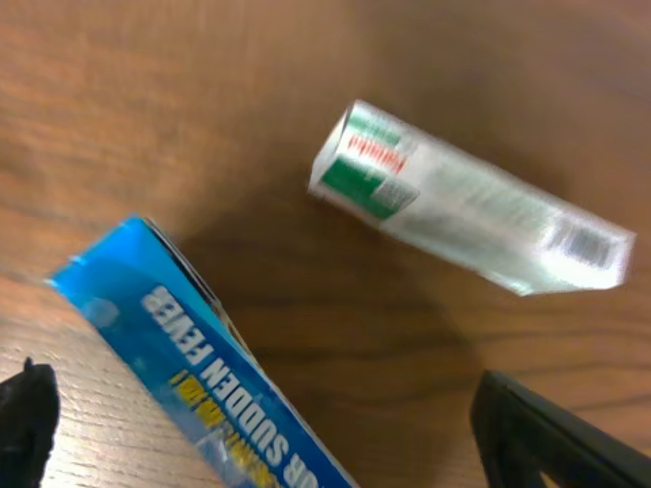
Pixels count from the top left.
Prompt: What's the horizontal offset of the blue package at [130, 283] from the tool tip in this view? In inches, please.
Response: Left by 1.2 inches.

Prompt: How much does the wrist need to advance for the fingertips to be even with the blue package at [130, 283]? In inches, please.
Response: 0.5 inches.

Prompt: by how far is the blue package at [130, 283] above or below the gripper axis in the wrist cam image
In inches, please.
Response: Up by 0.9 inches.

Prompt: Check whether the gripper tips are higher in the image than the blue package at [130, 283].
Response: No.

